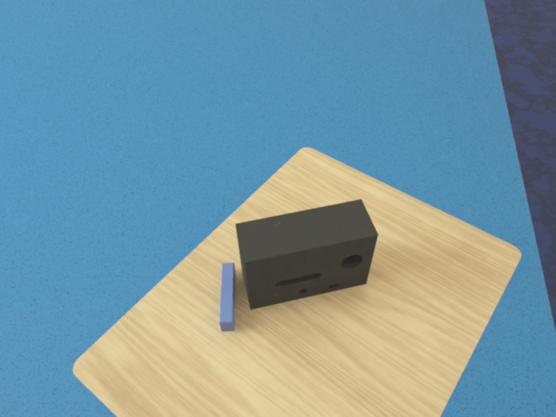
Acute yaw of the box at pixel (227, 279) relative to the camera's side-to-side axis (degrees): 88
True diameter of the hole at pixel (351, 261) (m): 0.021
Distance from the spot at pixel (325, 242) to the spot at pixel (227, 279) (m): 0.108
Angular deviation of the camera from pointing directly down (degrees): 41
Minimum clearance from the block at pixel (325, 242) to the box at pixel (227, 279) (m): 0.006
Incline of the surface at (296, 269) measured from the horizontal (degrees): 90
